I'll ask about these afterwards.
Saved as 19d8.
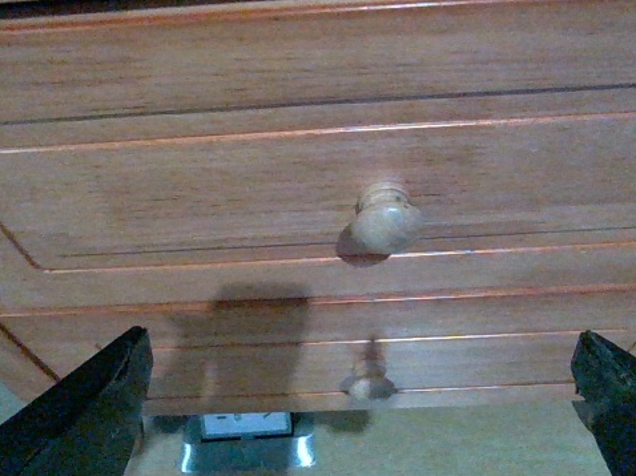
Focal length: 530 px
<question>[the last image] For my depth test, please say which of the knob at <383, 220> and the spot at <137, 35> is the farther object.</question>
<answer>The knob at <383, 220></answer>
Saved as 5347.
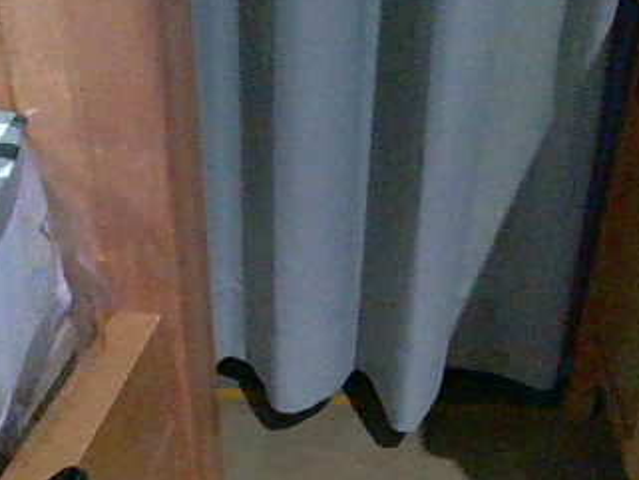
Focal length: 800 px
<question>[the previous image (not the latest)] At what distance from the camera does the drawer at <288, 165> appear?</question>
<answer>Around 171 millimetres</answer>
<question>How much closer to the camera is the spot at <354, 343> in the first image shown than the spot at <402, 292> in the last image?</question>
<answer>560 millimetres</answer>
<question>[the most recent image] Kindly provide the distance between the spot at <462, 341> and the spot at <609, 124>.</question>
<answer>Around 307 millimetres</answer>
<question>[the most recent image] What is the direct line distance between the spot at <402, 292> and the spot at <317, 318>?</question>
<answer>Around 93 millimetres</answer>
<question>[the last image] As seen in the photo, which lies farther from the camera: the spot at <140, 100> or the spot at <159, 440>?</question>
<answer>The spot at <159, 440></answer>
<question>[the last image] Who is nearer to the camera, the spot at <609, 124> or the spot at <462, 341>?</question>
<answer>The spot at <609, 124></answer>
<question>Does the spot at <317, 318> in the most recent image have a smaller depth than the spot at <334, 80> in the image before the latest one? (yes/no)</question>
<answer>No</answer>
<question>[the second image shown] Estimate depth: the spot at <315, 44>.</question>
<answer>Around 699 millimetres</answer>
